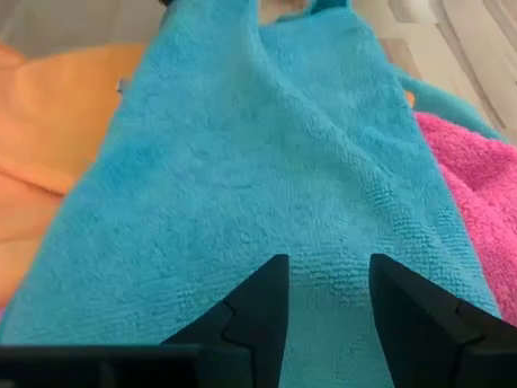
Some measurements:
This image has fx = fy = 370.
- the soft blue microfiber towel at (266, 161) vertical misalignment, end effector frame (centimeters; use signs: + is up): 1.6
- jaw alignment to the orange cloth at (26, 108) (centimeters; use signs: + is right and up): (-19.8, 3.0)
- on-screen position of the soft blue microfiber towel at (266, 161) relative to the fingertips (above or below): above
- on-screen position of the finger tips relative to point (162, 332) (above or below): above
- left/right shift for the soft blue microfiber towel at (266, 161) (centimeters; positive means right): -2.5
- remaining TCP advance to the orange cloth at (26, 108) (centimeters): 16.0
